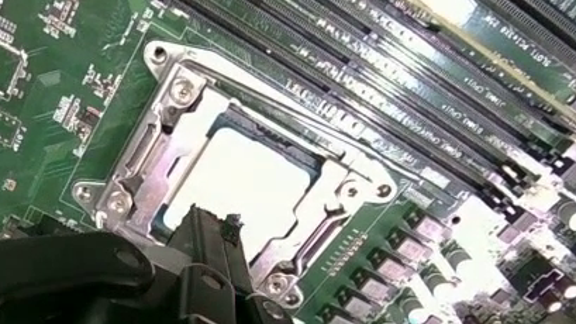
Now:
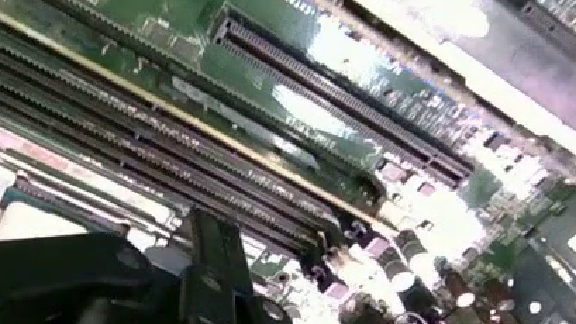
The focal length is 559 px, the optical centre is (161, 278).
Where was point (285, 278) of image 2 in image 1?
[457, 220]
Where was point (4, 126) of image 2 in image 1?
[221, 54]
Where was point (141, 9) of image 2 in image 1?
out of view
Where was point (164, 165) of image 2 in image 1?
[366, 96]
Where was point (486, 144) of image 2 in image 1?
out of view
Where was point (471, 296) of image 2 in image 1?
out of view
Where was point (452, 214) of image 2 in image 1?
out of view
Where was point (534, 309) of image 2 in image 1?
out of view
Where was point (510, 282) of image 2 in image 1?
out of view
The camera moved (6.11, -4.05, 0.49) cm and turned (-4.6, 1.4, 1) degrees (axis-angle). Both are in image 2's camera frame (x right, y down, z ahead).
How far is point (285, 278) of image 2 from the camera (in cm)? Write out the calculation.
Same point in image 1: (457, 220)
Lens distortion: small
With the camera's turn undone = (457, 220) rotated by (4.6, -1.4, -1) degrees = (442, 170)
Parallax in x = 442 - 285 = 157 px
Pixels from centre = 442 - 161 = 281 px
Depth = (focal length · move right - pixels from centre · move ahead) / parallax = (559 · 6.11 - 281 · 0.49) / 157 = (3415.49 - 137.69) / 157 = 3277.8 / 157 = 20.9 cm
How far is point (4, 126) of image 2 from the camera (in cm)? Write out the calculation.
Same point in image 1: (221, 54)
Lens distortion: small
With the camera's turn undone = (221, 54) rotated by (4.6, -1.4, -1) degrees = (205, 0)
Parallax in x = 205 - 4 = 201 px
Pixels from centre = 205 - 161 = 44 px
Depth = (focal length · move right - pixels from centre · move ahead) / parallax = (559 · 6.11 - 44 · 0.49) / 201 = (3415.49 - 21.56) / 201 = 3393.93 / 201 = 16.9 cm
